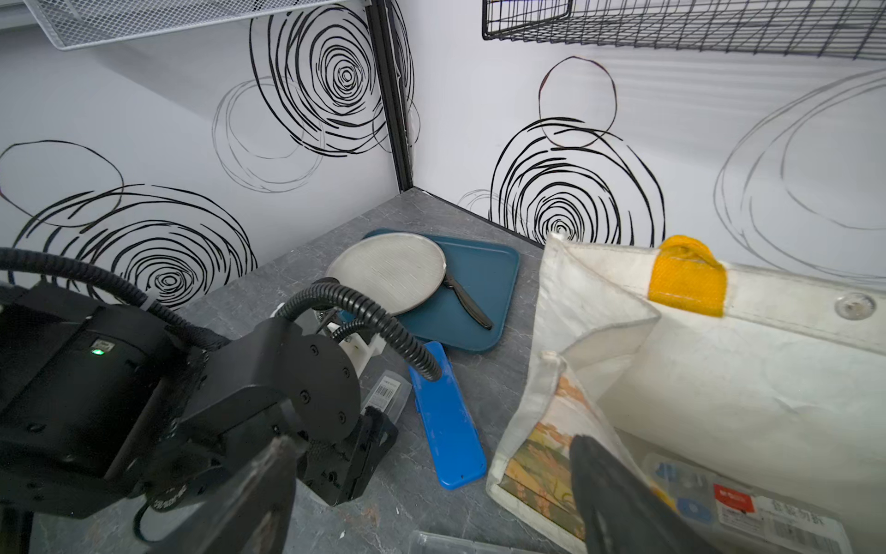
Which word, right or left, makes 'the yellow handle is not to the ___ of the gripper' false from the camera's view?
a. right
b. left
a. right
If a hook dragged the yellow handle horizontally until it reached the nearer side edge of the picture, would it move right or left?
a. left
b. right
b. right
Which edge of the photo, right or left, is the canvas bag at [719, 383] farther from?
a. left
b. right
a. left
